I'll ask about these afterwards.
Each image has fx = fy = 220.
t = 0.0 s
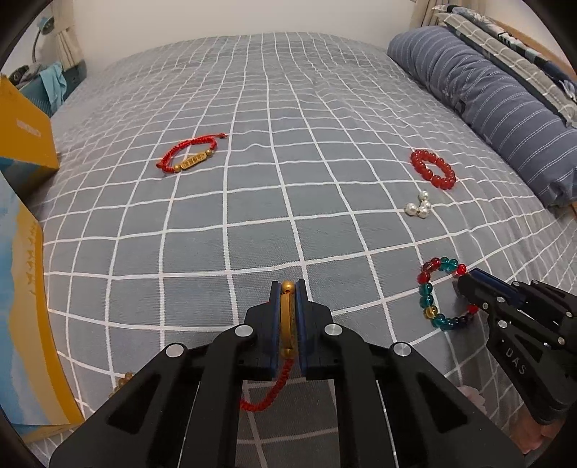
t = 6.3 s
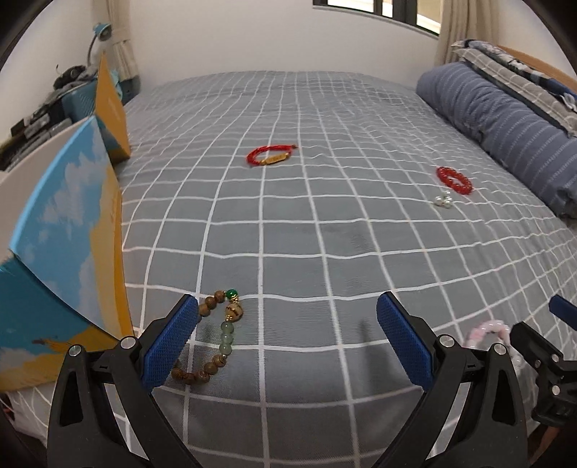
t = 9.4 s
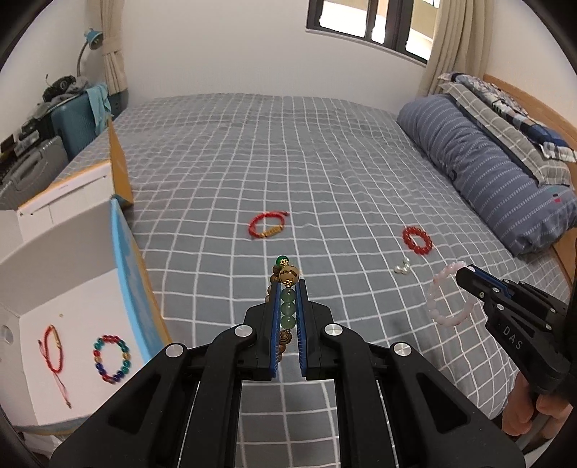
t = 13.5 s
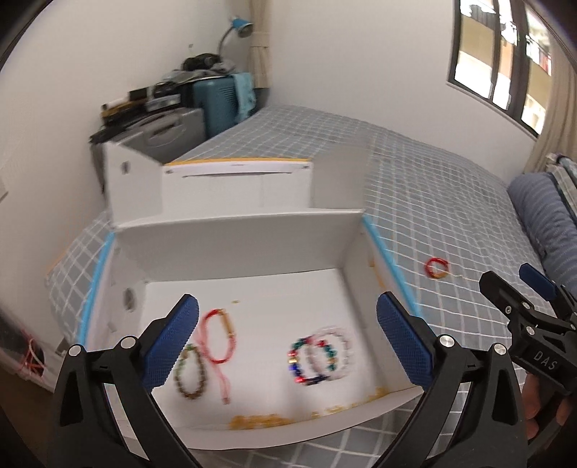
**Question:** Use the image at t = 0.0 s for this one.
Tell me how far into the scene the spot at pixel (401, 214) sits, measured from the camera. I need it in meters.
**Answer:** 0.183 metres

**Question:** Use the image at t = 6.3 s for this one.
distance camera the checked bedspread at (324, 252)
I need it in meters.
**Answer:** 0.177 metres

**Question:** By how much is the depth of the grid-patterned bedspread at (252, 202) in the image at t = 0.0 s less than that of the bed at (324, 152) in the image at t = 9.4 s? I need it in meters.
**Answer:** 0.484 metres

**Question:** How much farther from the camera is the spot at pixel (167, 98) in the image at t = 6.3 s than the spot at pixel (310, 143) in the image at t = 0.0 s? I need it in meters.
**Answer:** 0.489 metres

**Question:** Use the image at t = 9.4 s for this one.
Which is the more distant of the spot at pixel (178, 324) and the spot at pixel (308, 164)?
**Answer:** the spot at pixel (308, 164)

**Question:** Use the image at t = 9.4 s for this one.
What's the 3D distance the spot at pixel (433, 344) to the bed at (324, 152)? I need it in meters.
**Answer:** 0.603 metres

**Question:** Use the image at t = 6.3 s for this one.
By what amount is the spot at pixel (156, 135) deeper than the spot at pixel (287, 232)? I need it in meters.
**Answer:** 0.242 metres

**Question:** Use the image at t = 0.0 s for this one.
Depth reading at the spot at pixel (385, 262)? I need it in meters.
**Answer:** 0.154 metres

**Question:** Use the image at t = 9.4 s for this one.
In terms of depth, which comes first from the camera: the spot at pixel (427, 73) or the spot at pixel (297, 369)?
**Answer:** the spot at pixel (297, 369)

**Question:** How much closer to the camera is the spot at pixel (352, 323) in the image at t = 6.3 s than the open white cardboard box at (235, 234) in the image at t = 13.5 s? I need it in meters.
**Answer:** 0.134 metres

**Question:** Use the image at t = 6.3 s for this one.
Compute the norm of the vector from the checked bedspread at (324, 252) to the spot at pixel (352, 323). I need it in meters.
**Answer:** 0.063 metres

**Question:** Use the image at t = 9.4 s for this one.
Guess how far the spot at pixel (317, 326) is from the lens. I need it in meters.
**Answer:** 0.080 metres

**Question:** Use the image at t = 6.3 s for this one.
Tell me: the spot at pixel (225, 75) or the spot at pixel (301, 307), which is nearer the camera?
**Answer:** the spot at pixel (301, 307)

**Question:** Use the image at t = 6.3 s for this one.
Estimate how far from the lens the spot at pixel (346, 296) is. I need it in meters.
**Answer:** 0.151 metres

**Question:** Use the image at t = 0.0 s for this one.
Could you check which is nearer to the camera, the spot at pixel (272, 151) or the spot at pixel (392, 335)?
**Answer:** the spot at pixel (392, 335)

